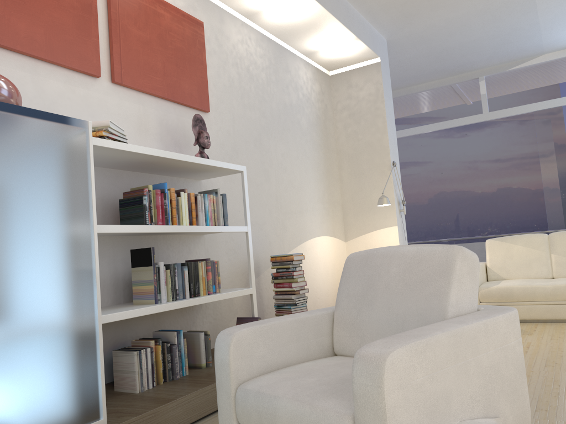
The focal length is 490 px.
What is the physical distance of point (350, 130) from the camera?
6.38 m

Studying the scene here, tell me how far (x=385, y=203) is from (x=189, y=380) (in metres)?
3.22

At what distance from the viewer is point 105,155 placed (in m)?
2.83

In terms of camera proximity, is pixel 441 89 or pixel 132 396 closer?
pixel 132 396

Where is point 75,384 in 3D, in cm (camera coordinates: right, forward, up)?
(-88, 208, -73)

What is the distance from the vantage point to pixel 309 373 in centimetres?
191

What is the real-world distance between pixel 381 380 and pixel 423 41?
621 cm

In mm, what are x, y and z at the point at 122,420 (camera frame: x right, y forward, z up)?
(-740, 2259, -962)

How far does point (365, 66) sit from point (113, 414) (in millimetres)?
5214

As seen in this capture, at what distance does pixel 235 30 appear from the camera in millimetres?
4698

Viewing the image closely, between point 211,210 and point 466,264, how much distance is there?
6.43 ft

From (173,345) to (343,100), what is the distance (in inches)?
173

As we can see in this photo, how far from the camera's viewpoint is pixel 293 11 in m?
4.85

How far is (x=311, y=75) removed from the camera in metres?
6.06

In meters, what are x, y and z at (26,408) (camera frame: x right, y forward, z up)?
(-0.99, 1.89, -0.76)

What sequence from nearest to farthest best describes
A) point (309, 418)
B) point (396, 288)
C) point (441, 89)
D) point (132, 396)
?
point (309, 418) → point (396, 288) → point (132, 396) → point (441, 89)

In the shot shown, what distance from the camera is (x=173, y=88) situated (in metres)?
3.79

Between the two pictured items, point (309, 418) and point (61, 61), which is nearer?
point (309, 418)

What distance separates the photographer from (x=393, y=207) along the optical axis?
6.06 meters

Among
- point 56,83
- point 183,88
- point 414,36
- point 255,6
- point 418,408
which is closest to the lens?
point 418,408

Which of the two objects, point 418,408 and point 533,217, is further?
point 533,217

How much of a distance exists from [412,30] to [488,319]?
5392 mm

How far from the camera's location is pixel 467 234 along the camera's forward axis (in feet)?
42.7
